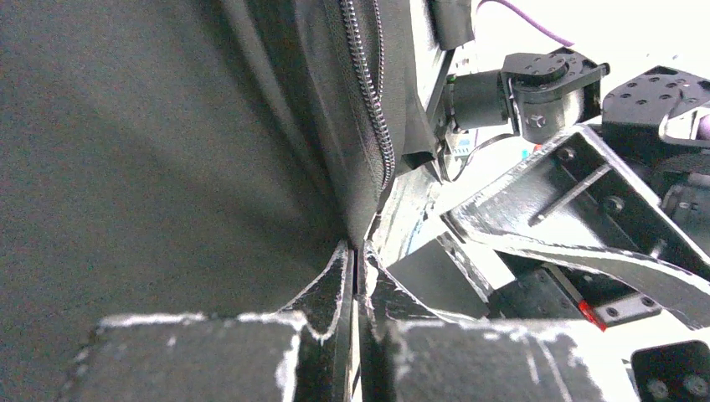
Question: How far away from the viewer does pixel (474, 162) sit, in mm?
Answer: About 503 millimeters

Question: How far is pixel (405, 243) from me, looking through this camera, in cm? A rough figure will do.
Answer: About 34 centimeters

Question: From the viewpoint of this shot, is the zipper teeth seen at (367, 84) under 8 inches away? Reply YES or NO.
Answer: YES

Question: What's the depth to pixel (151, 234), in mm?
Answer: About 141 millimeters

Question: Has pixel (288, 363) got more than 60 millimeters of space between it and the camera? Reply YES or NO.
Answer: NO

